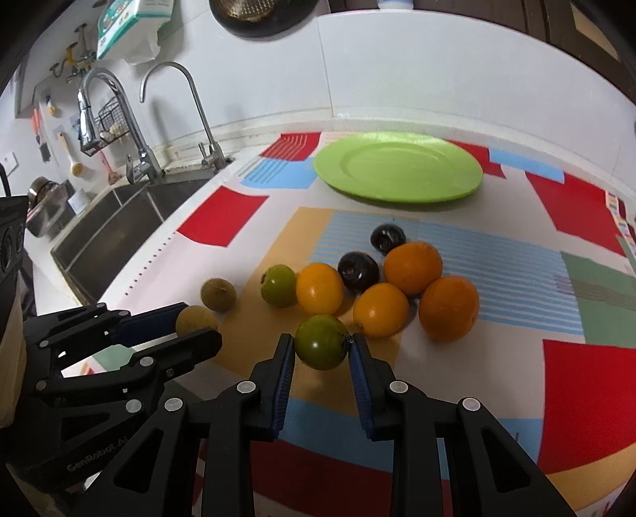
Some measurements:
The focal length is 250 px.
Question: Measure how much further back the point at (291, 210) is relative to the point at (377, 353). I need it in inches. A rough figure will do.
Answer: 5

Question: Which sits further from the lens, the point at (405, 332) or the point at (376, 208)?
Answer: point at (376, 208)

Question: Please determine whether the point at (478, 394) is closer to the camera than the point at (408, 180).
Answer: yes

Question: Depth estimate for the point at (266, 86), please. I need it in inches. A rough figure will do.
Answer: 15

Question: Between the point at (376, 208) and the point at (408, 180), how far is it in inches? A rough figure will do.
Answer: 3

